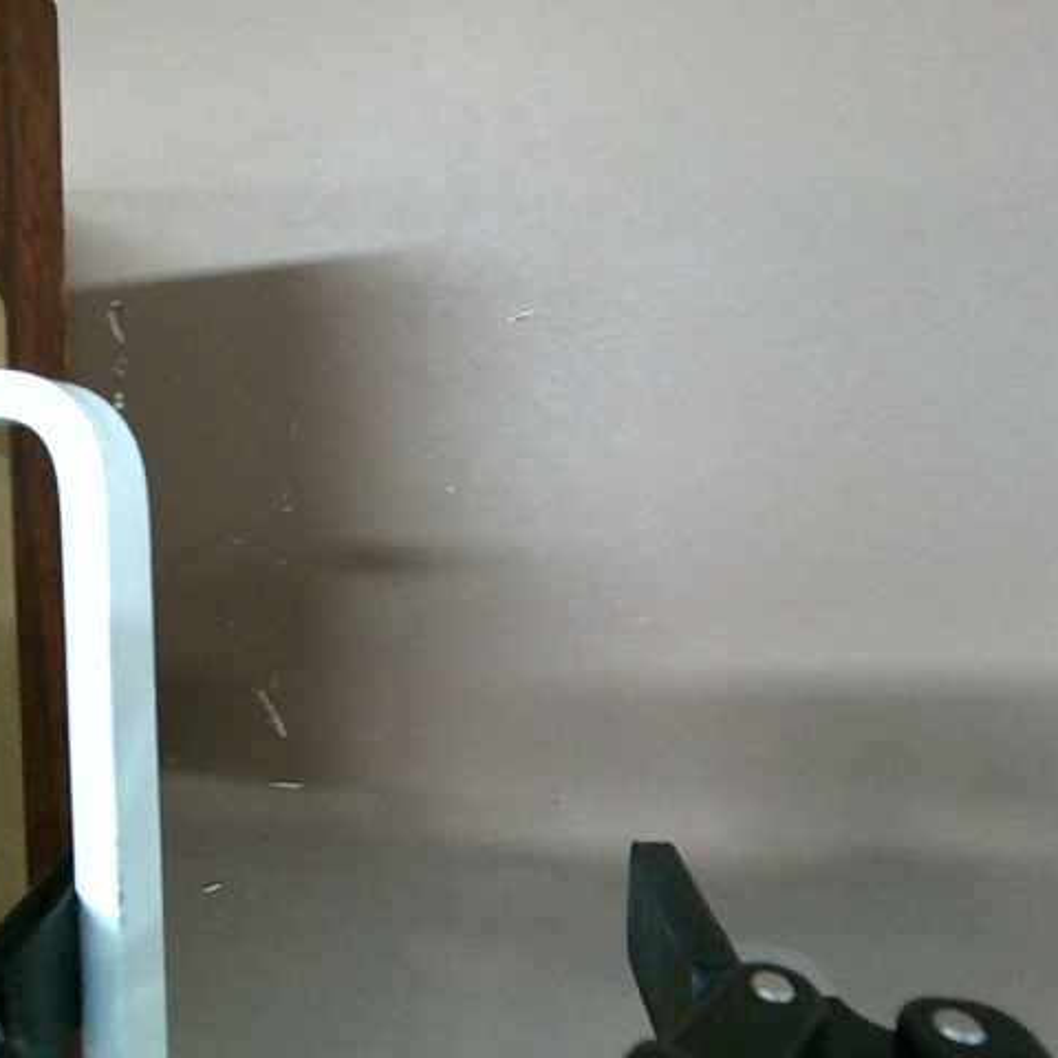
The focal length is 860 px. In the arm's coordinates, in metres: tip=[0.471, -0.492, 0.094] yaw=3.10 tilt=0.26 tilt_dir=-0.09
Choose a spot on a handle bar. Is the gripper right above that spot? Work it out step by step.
Handle bar: pixel (115, 728)
Where the gripper would land: (486, 717)
Offset right in the image ≈ -0.024 m
Offset up in the image ≈ 0.038 m
Image right, in the arm's axes = (cos(yaw), sin(yaw)) = (cos(3.10), sin(3.10)) = (-0.999, 0.042)
Image up, in the arm's axes = (-sin(yaw), cos(yaw)) = (-0.042, -0.999)
Move = offset right × image right + offset up × image up = -0.024 × (-0.999, 0.042) + 0.038 × (-0.042, -0.999) = (0.022, -0.039) m
New position = tip + move = (0.471, -0.492) + (0.022, -0.039) = (0.493, -0.531) m
Distance to move = √(0.022² + (-0.039)²) = 0.045 m
Lined up (within 0.02 m)? 0.045 ≥ 0.02, so no
